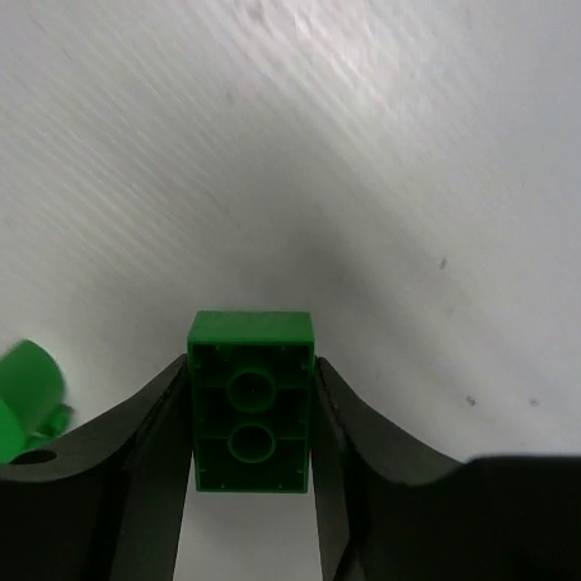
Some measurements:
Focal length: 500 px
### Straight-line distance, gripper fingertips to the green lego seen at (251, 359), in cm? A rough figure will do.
2 centimeters

